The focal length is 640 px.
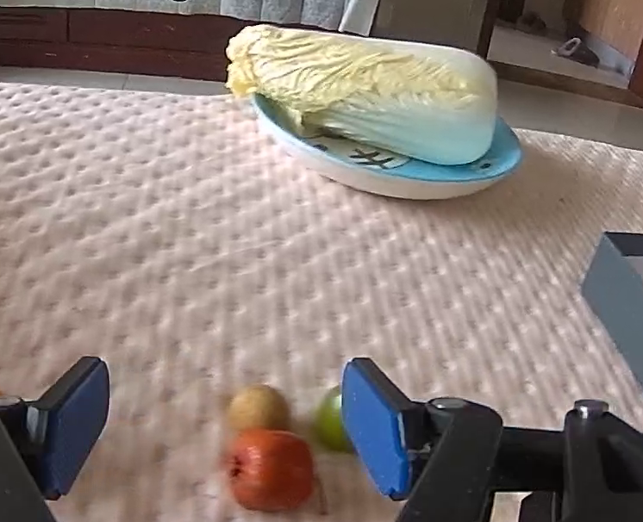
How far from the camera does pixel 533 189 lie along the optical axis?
1.594 ft

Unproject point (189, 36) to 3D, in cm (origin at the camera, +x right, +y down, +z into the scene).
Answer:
(-35.4, -61.7, 166.6)

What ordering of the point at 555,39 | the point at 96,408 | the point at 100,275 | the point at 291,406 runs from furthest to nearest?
the point at 555,39 → the point at 100,275 → the point at 291,406 → the point at 96,408

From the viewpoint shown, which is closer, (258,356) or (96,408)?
(96,408)

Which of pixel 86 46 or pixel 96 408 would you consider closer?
pixel 96 408

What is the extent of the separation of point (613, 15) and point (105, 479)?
3485 millimetres

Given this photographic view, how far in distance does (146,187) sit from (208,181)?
0.041 meters

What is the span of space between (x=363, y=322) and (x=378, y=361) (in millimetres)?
27

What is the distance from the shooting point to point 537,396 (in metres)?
0.300

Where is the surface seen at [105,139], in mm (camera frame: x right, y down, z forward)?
(-151, -86, 429)

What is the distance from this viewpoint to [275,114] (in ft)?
1.489

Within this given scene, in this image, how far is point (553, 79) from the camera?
8.366ft

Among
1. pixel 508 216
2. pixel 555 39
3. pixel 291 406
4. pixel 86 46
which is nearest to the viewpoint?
pixel 291 406

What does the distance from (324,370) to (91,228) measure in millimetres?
155

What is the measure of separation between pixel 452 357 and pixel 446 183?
0.128m

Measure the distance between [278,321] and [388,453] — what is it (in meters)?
0.202

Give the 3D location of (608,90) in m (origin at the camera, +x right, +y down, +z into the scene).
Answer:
(1.326, -0.742, 2.645)

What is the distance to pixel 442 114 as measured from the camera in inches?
17.00

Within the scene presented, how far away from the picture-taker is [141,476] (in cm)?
22.4

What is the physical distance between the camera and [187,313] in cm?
30.4

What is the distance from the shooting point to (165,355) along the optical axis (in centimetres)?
27.8

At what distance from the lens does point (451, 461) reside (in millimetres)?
88
